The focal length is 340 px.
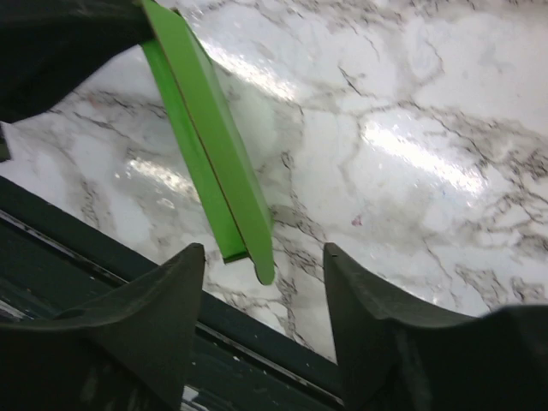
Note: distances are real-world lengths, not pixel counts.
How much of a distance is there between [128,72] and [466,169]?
255mm

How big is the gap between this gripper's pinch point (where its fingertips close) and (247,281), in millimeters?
123

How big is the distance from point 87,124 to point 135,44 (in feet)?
0.414

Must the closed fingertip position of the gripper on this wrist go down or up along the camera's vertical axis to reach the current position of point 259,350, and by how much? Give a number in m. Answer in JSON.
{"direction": "down", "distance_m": 0.099}

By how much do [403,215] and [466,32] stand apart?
0.424 feet

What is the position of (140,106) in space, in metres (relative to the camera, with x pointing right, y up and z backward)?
(-0.102, 0.076, -0.252)

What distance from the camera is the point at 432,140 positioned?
9.24 inches

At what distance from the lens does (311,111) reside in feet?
0.787

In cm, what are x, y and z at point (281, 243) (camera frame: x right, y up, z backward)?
(0.4, -2.8, -25.7)

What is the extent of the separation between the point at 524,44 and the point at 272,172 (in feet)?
0.617

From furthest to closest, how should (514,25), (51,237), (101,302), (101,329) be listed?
(51,237) > (514,25) > (101,302) > (101,329)

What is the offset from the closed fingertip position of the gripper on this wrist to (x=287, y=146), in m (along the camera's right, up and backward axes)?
(0.014, 0.064, -0.096)

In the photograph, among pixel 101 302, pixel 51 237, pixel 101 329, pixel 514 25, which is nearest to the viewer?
pixel 101 329

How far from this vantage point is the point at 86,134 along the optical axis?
259 mm

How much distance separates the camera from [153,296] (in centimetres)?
9.0

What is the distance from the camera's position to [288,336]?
26.8 cm

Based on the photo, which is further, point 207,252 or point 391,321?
point 207,252

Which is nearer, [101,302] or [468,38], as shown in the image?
[101,302]

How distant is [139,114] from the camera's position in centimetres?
25.3

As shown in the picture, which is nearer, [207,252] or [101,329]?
[101,329]

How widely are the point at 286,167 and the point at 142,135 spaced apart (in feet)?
0.369

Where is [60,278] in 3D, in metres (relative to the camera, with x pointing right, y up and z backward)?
(-0.183, -0.061, -0.282)

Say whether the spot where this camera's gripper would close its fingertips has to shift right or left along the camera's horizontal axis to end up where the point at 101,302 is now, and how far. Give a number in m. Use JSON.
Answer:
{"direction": "left", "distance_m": 0.039}

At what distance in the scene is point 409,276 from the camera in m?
0.251

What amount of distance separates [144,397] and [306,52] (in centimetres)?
22.4

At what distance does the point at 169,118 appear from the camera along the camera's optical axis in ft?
0.556

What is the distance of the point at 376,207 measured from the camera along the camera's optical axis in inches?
9.68
